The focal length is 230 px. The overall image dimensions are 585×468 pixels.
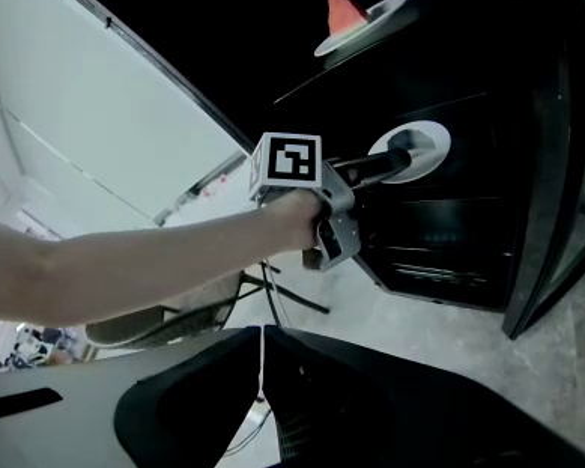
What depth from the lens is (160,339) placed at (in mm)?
447

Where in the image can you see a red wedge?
(342, 9)

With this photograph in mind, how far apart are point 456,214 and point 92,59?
1.508m

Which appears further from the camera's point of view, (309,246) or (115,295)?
(309,246)

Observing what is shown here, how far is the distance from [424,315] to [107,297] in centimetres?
73.9

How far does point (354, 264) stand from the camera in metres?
0.844

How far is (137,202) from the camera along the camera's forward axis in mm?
1638

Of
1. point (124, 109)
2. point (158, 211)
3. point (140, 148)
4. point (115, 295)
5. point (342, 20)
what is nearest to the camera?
point (115, 295)

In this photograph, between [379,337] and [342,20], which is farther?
[379,337]

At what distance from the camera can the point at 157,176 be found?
4.341 ft

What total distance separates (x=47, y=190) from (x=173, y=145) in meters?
2.531

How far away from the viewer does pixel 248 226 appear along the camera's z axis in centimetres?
22.4

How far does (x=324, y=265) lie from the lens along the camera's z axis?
0.834 feet

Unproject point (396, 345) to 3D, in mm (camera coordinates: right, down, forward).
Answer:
(314, 331, 633)

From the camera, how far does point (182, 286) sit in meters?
0.198

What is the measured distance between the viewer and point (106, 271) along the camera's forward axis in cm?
15.7

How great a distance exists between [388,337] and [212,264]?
65.2 centimetres

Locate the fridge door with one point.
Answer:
[582,136]

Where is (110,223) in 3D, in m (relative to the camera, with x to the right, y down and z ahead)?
(-2.107, -0.099, 2.152)
